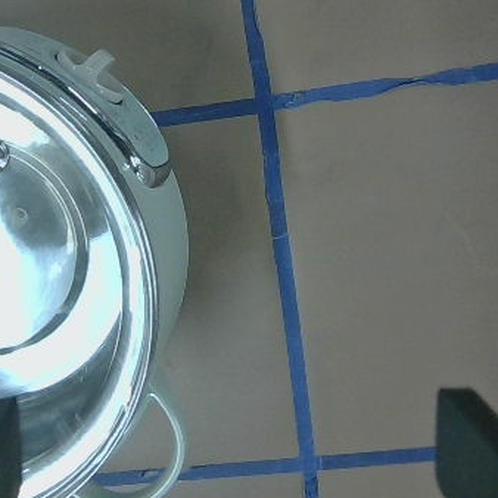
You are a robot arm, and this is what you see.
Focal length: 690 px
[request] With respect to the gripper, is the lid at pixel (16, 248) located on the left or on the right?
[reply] Left, no doubt.
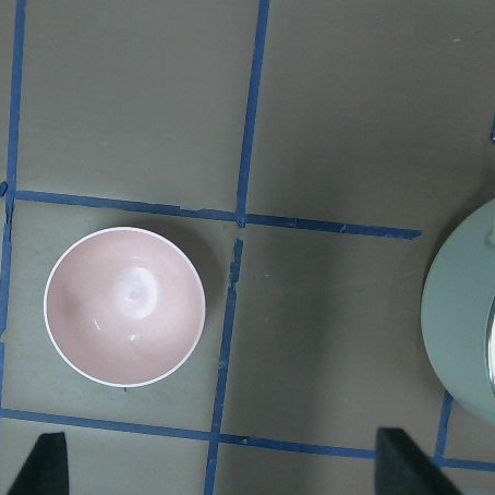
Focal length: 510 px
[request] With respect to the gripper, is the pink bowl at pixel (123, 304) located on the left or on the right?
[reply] Left, no doubt.
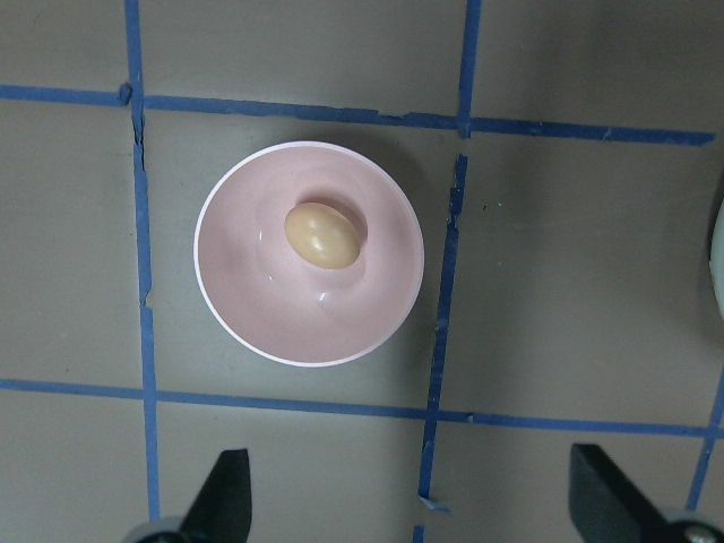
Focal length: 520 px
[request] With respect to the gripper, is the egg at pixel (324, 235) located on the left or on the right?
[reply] Left, no doubt.
